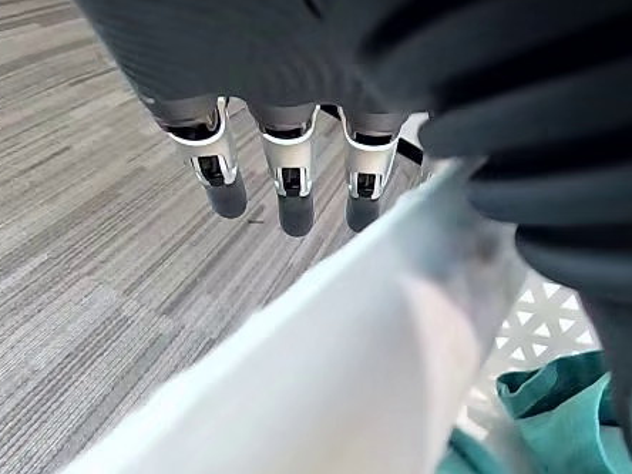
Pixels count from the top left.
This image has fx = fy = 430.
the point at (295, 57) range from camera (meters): 0.07
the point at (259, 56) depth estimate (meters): 0.07
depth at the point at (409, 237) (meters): 0.07
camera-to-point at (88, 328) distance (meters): 0.63
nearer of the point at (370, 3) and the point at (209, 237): point at (370, 3)
